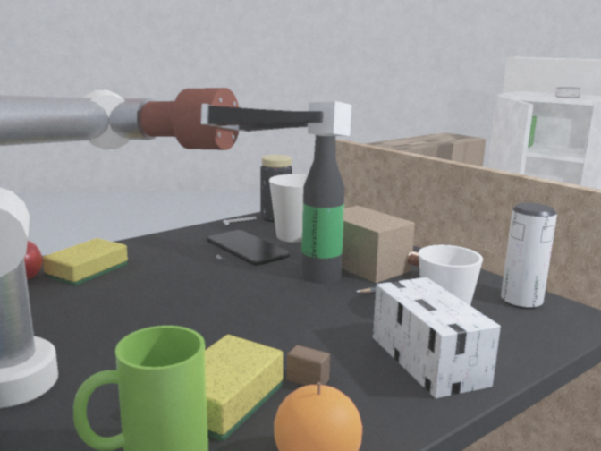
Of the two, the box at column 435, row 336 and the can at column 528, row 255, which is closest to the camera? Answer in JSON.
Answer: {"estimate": "box"}
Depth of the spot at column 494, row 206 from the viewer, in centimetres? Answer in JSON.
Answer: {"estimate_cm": 104.3}
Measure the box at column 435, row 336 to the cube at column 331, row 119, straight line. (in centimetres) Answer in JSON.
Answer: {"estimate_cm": 24.6}
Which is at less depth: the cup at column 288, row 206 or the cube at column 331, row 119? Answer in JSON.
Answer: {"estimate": "cube"}
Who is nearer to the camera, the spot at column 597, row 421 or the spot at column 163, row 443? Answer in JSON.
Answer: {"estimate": "spot at column 163, row 443"}
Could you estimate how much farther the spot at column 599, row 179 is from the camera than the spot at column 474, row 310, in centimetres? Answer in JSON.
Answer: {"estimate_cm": 152.5}
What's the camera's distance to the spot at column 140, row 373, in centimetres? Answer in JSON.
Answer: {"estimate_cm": 44.5}
